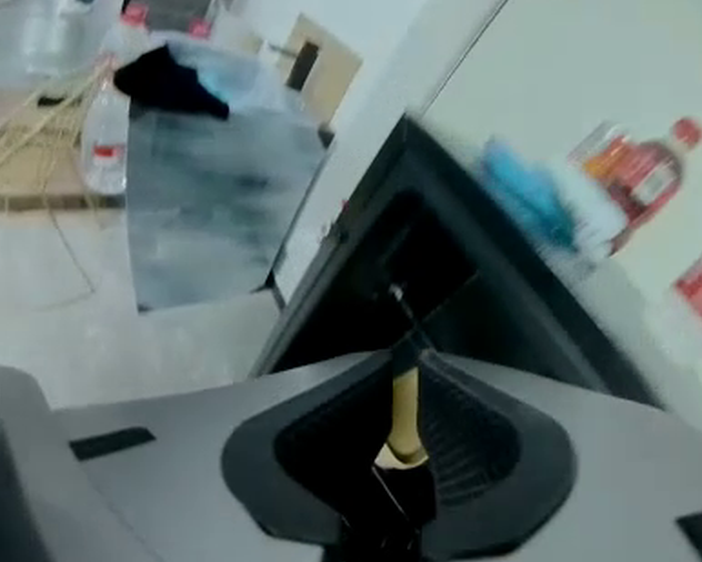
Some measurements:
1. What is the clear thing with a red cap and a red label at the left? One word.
bottle
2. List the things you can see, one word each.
gripper, bottles, panel, compartment, floor, cables
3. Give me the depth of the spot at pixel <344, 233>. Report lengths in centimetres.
21.9
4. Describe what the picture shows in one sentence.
A tilted, slightly blurry wrist-camera view shows a black two-fingered gripper in front of a dark open compartment, with bottles and a blue item on a pale surface to the right and a grey panel and clear bottles to the left.
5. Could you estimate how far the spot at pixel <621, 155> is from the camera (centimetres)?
16.9
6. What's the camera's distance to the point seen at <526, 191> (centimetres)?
15.7
